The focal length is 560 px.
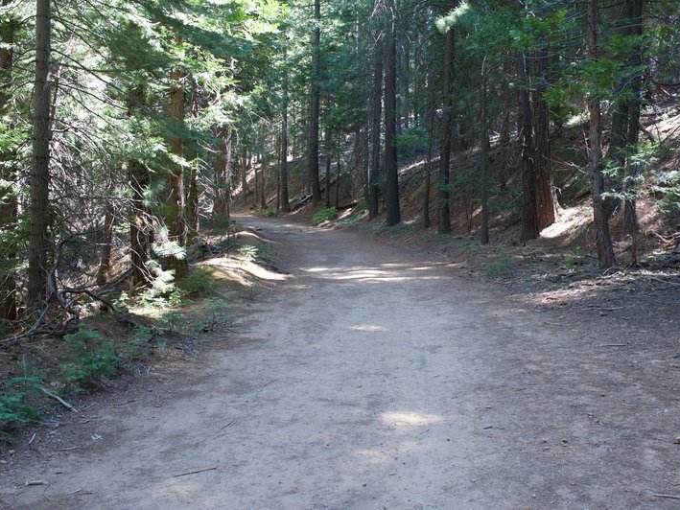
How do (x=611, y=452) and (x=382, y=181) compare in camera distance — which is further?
(x=382, y=181)

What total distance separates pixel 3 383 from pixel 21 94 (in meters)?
5.66

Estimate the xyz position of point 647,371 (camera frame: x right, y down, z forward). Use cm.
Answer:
(327, 124, 589)

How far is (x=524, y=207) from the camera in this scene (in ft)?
53.5

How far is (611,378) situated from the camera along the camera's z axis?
5804mm

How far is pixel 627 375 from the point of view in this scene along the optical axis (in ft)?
19.2

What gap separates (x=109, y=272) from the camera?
1521cm

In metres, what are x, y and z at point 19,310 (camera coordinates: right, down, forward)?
(-6.10, 1.05, 10.81)

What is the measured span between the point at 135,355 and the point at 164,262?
5.21 meters

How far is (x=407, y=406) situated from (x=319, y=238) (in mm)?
20127

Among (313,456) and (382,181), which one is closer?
(313,456)

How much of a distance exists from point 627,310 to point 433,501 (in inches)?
248

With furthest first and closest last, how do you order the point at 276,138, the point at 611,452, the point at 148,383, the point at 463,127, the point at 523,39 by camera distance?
the point at 276,138
the point at 463,127
the point at 523,39
the point at 148,383
the point at 611,452

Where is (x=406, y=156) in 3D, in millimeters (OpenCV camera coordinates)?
(4325, -6421, 36546)

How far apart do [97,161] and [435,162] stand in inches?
853

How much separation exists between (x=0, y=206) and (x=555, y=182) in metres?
16.9

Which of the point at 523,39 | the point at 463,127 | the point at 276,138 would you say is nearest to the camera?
the point at 523,39

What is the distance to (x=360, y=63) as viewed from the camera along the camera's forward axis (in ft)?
92.7

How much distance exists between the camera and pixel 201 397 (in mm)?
5936

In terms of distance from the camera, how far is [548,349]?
7156 millimetres

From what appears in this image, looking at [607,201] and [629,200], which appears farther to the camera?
[607,201]

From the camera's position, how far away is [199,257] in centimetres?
1619

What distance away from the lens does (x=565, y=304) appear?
9.57 metres
